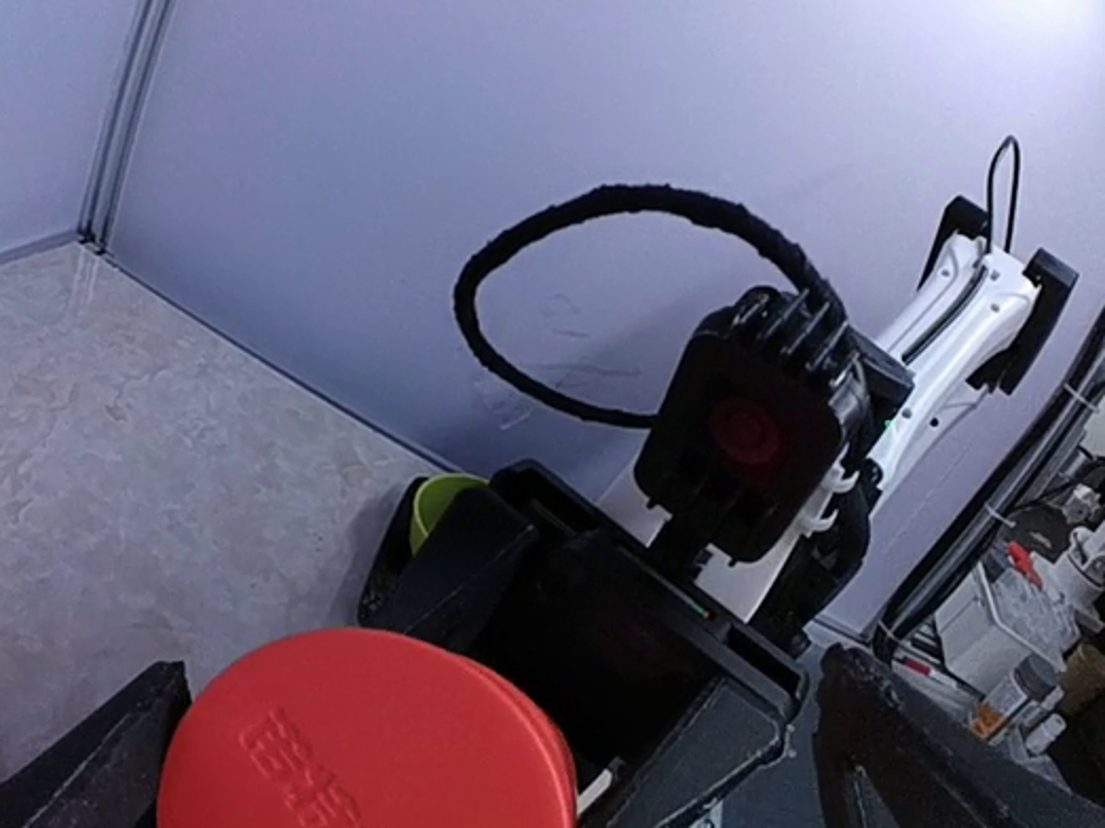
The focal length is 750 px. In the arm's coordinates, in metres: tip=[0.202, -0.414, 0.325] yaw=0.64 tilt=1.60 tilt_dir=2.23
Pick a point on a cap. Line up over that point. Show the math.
Cap: at (360, 742)
Where the gripper would land: below the image
Error right in the image ≈ -0.021 m
Error up in the image ≈ -0.016 m, ignoring height (the point only appears above the landing spot because of the viewpoint)
Image right, in the arm's axes = (cos(yaw), sin(yaw)) = (cos(0.64), sin(0.64)) = (0.802, 0.597)
Image up, in the arm's axes = (-sin(yaw), cos(yaw)) = (-0.597, 0.802)
Move = error right × image right + error up × image up = -0.021 × (0.802, 0.597) + (-0.016) × (-0.597, 0.802) = (-0.007, -0.025) m
Goal = tip + move = (0.202, -0.414) + (-0.007, -0.025) = (0.195, -0.439) m
Length of the move = √((-0.007)² + (-0.025)²) = 0.026 m
Already lined up (within 0.02 m)? 0.026 ≥ 0.02, so no
